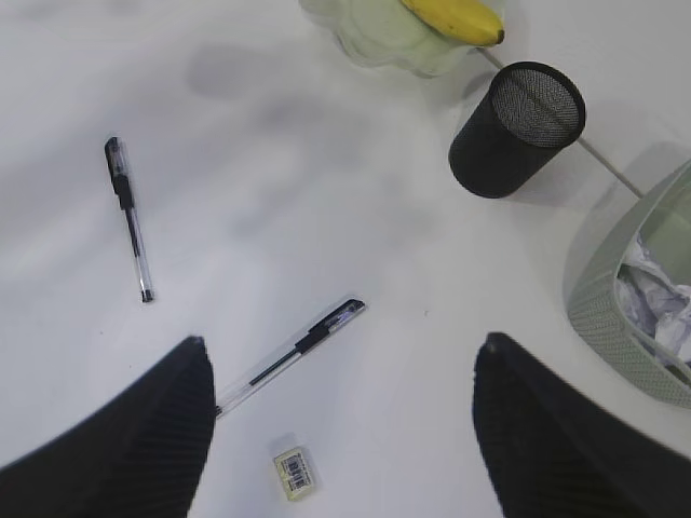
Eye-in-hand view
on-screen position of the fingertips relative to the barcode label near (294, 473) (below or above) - above
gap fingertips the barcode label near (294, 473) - 0.32m
